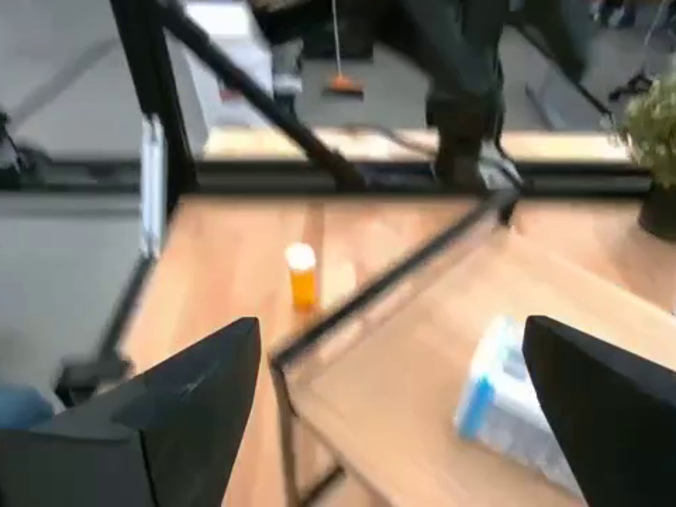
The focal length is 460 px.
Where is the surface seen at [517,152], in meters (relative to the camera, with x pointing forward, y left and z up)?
(0.666, -0.266, 0.149)

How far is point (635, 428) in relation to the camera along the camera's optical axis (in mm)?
69

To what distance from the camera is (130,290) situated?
18.49 inches

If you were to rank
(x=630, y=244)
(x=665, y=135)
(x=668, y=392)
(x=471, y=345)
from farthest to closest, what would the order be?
(x=630, y=244) → (x=665, y=135) → (x=471, y=345) → (x=668, y=392)

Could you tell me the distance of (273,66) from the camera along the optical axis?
2.516 meters

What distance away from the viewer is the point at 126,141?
7.825ft

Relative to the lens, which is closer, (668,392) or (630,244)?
(668,392)

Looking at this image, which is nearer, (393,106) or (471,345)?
(471,345)

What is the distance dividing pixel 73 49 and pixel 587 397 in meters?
3.941

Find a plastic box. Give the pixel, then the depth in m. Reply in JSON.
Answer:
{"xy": [502, 397], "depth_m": 0.184}

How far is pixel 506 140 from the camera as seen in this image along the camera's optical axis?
697 mm

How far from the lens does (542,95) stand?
2715 millimetres

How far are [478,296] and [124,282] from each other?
396 millimetres

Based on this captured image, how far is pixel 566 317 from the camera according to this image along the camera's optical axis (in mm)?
255

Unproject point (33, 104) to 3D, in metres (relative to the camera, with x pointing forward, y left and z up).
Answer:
(2.660, 1.773, 0.864)

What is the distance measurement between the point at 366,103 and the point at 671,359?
8.597ft

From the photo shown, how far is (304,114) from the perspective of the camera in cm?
256.5

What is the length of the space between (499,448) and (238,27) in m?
2.143
